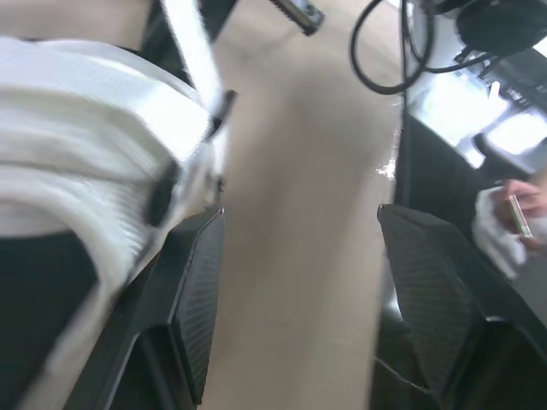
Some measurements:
The spot at pixel column 223, row 225 is at a depth of 10 centimetres.
The spot at pixel column 139, row 174 is at a depth of 8 centimetres.
The spot at pixel column 342, row 173 is at a depth of 23 centimetres.
The spot at pixel column 373, row 316 is at a depth of 17 centimetres.
The spot at pixel column 334, row 149 is at a depth of 25 centimetres.
The spot at pixel column 148, row 202 is at a depth of 8 centimetres.
A straight line from the spot at pixel column 447, row 377 to the spot at pixel column 148, row 202 would be 8 centimetres long.
In this image, the depth of the spot at pixel column 447, row 377 is roughly 7 centimetres.
